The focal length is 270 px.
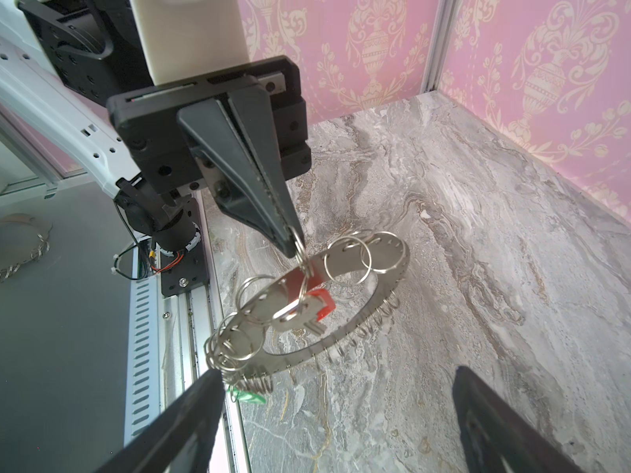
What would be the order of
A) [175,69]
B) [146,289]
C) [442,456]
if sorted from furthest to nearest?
[146,289]
[442,456]
[175,69]

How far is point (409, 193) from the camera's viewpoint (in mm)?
533

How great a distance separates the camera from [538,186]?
0.514 meters

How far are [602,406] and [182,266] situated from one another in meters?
0.610

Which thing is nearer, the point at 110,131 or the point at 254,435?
the point at 254,435

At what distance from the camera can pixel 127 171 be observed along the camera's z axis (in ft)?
1.228

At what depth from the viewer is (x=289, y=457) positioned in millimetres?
309

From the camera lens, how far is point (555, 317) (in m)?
0.364

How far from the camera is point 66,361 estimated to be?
0.398 meters

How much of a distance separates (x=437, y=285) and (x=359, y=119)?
1.574 ft

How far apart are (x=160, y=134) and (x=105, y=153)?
0.976 ft

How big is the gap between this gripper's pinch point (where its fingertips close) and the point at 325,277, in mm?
44

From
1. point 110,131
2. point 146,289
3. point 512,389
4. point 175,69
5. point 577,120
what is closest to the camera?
point 175,69

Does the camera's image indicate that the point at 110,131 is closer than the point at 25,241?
Yes

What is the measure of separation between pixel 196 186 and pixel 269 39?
584 millimetres

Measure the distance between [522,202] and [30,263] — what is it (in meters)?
0.908

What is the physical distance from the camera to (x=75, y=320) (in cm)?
43.4

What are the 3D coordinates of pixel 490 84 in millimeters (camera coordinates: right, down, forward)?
(450, -363, 640)

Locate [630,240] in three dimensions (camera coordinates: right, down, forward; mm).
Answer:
(552, 7, 425)

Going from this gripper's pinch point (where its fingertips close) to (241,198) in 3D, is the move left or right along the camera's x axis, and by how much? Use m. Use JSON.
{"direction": "left", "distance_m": 0.049}

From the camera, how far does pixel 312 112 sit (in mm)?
762

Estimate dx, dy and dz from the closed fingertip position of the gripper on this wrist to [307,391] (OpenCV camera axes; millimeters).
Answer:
(-15, 136, 249)

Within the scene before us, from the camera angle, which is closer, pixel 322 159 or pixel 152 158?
pixel 152 158

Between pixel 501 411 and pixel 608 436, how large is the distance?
1.310ft

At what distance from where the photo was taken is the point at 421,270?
0.428 meters

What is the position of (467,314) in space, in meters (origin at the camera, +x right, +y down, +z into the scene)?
(0.226, 0.108, 0.380)

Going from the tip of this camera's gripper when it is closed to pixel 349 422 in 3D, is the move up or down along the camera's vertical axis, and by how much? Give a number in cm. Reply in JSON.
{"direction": "down", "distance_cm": 16.0}
